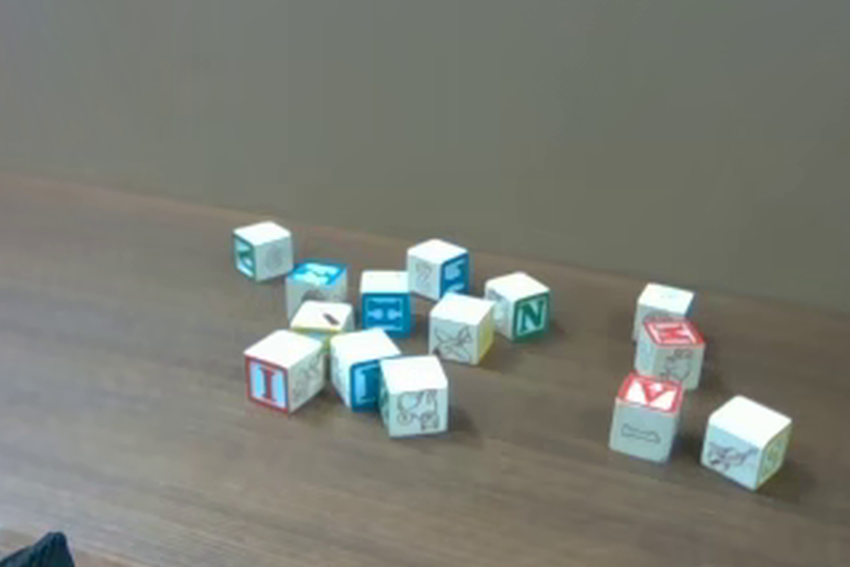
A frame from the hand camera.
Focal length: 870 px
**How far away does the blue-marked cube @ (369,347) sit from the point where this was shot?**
About 46.7 centimetres.

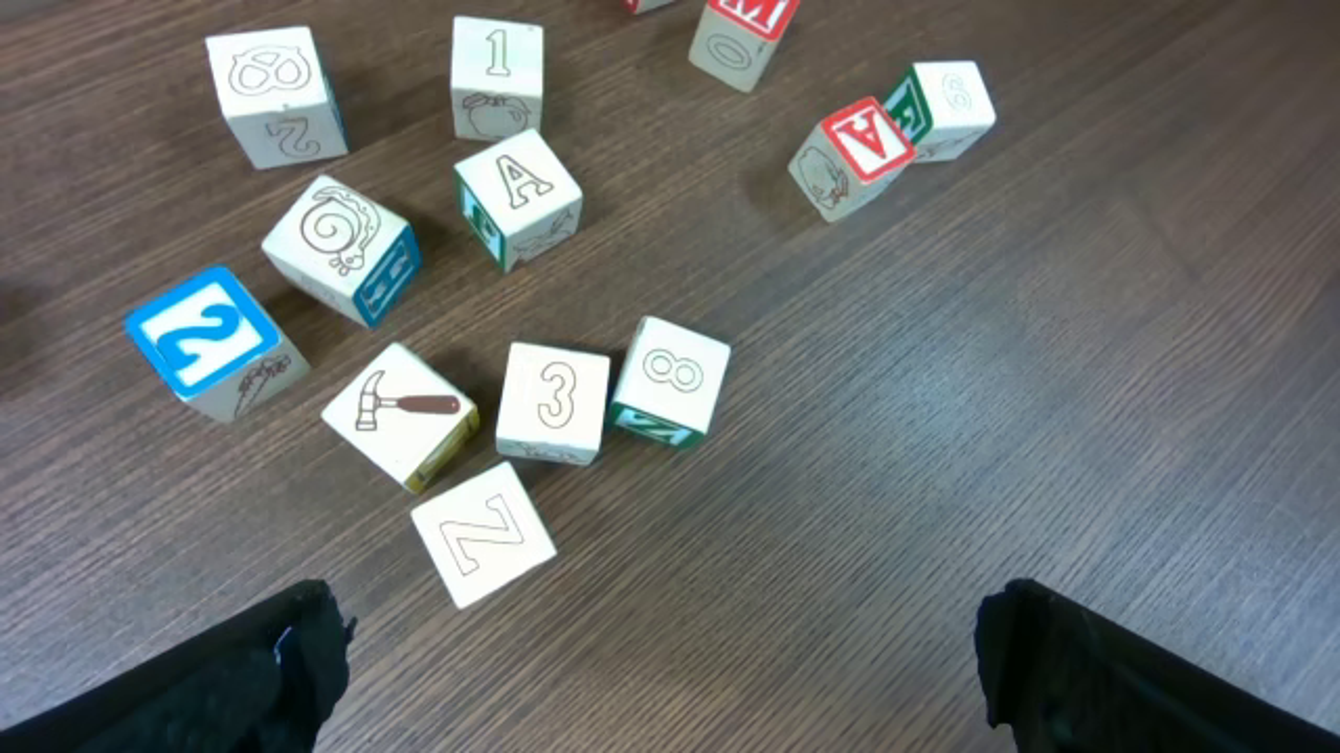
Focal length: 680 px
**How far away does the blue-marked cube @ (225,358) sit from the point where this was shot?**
About 18.6 centimetres.

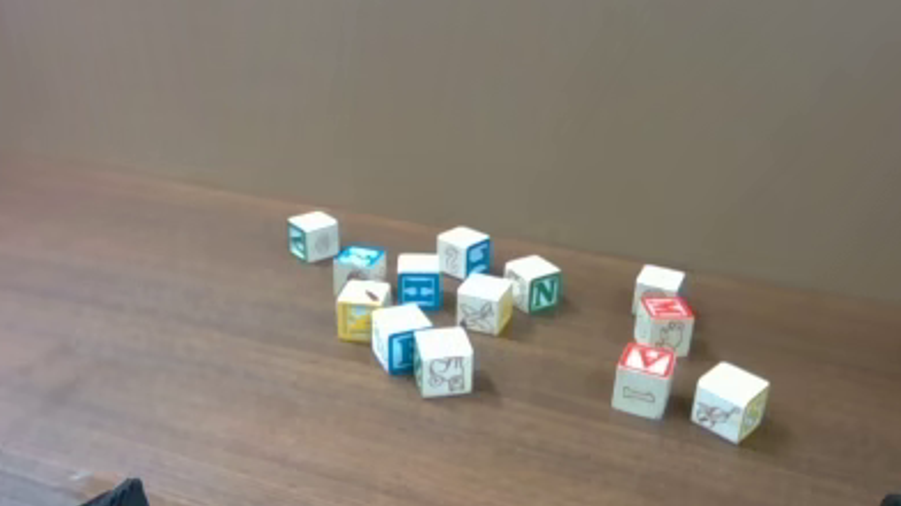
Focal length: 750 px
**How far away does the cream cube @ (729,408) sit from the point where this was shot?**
About 41.5 centimetres.

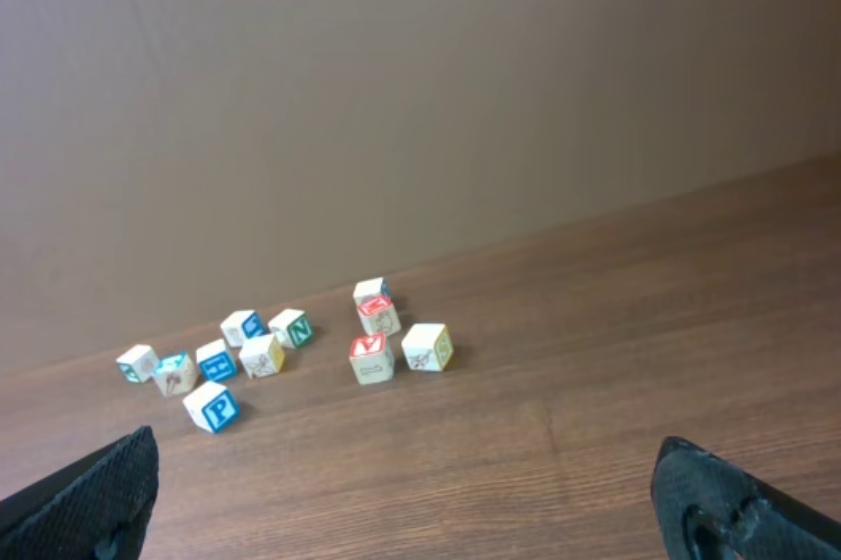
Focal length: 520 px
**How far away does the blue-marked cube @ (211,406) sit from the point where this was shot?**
About 44.7 centimetres.

